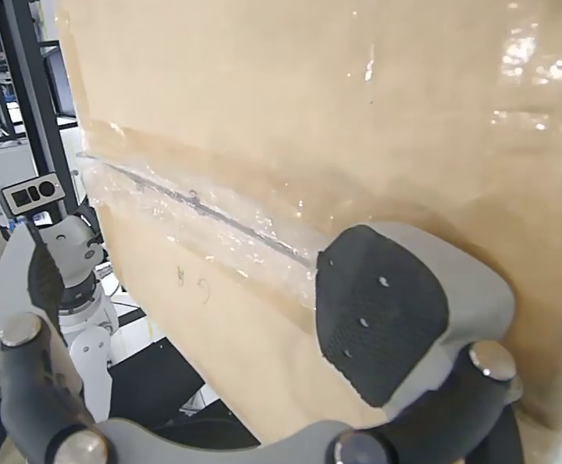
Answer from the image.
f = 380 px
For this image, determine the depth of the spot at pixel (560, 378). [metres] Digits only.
0.093
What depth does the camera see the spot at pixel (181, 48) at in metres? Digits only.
0.149
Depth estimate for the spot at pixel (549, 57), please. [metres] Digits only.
0.070
